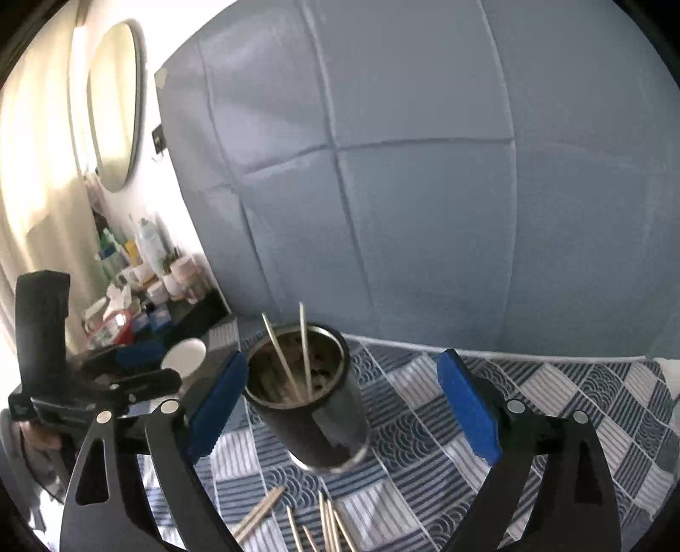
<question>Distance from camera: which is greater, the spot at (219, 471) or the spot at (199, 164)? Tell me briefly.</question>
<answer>The spot at (199, 164) is more distant.</answer>
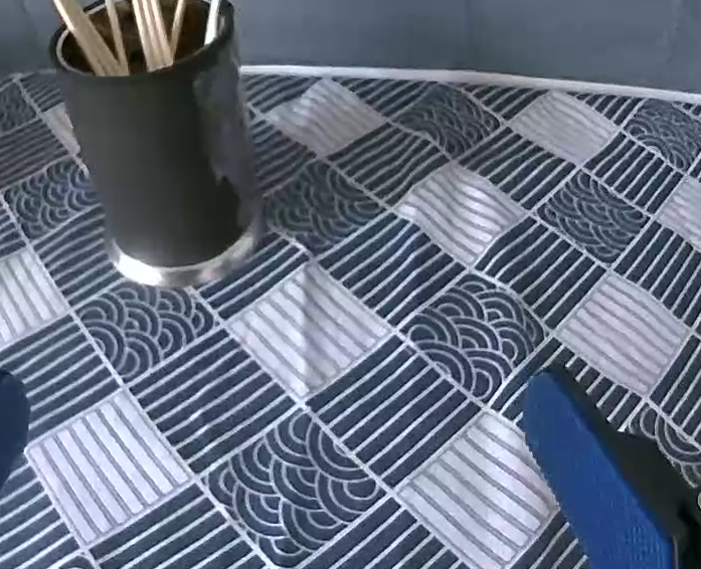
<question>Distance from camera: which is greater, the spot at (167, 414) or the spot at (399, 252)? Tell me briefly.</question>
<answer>The spot at (399, 252) is more distant.</answer>
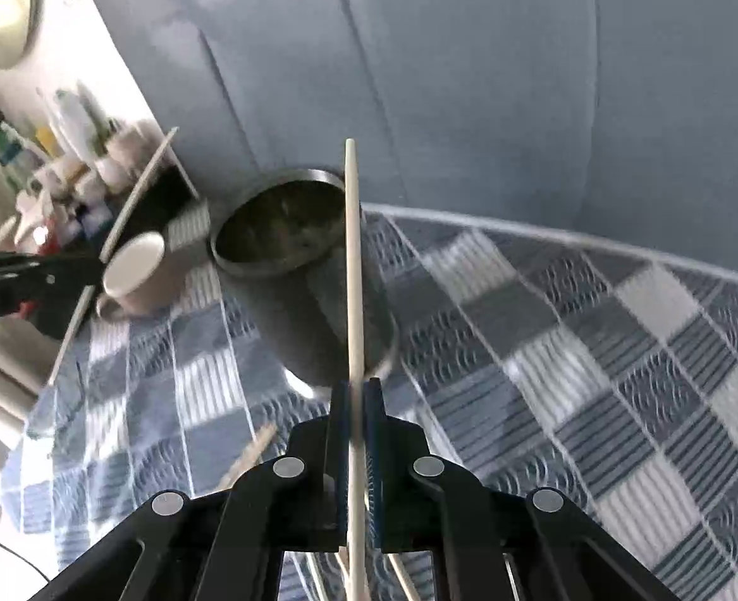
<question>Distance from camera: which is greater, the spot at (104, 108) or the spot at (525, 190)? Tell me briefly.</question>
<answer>The spot at (104, 108) is more distant.</answer>
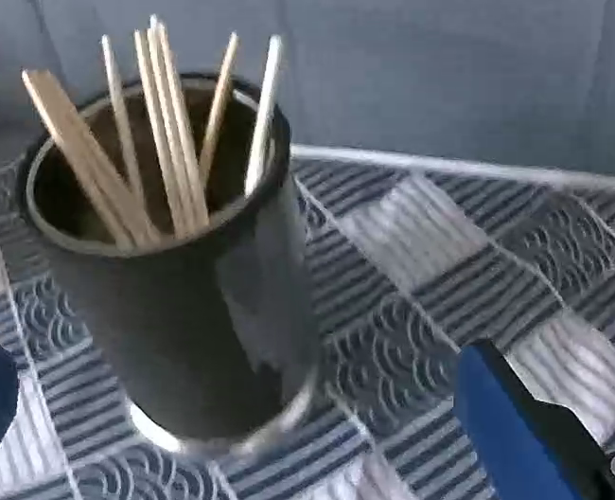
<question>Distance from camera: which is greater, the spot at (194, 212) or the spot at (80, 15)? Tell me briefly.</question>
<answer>The spot at (80, 15) is more distant.</answer>
